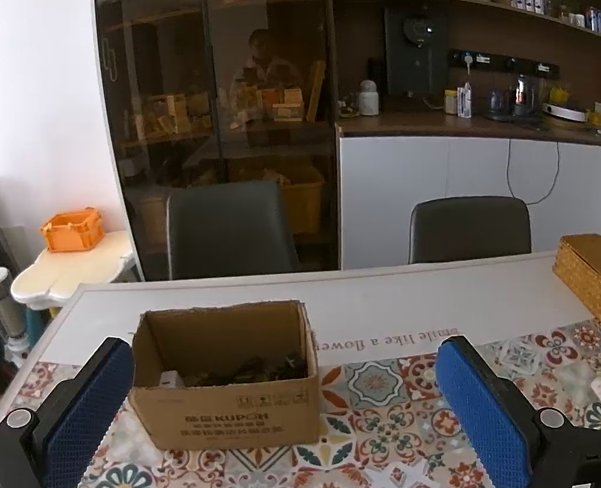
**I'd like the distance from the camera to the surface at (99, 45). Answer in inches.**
40.9

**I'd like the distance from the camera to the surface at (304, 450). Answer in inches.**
17.6

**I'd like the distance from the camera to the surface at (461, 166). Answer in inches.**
46.9

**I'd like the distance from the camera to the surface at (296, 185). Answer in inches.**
55.2

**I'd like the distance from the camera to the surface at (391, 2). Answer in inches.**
48.6

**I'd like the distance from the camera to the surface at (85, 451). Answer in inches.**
2.8

